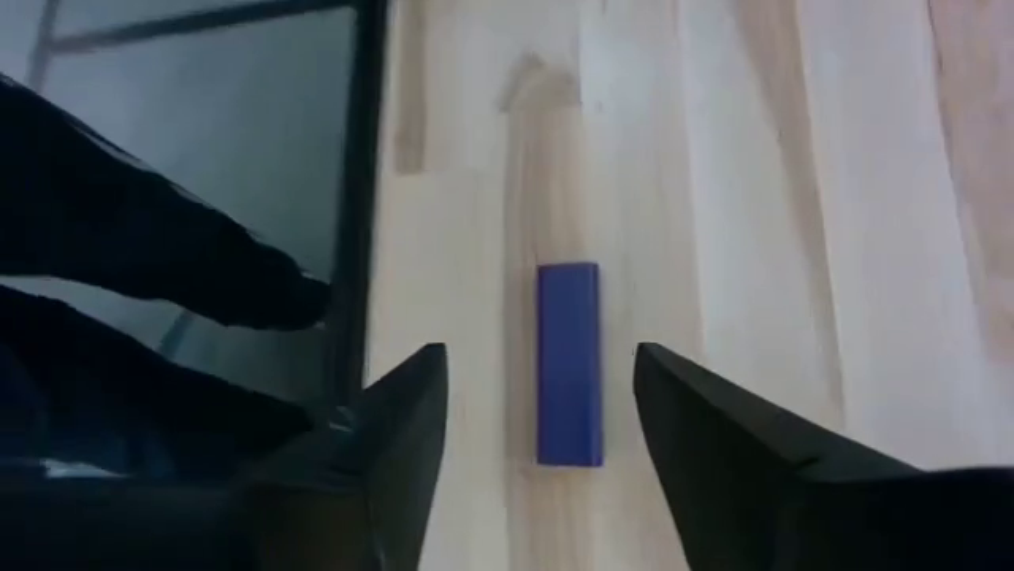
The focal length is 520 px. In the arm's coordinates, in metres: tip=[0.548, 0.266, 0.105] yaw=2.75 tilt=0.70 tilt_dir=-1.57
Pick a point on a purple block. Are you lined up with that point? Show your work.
Purple block: pixel (566, 365)
Going straight down, the gripper lands at: (607, 396)
Error right in the picture ≈ -0.015 m
Error up in the picture ≈ 0.012 m
Picture right, in the arm's axes = (cos(yaw), sin(yaw)) = (cos(2.75), sin(2.75)) = (-0.924, 0.382)
Picture up, in the arm's axes = (-sin(yaw), cos(yaw)) = (-0.382, -0.924)
Move = error right × picture right + error up × picture up = -0.015 × (-0.924, 0.382) + 0.012 × (-0.382, -0.924) = (0.009, -0.017) m
New position = tip + move = (0.548, 0.266) + (0.009, -0.017) = (0.557, 0.249) m
Distance to move = √(0.009² + (-0.017)²) = 0.019 m
Lined up (within 0.02 m)? 0.019 < 0.02, so yes
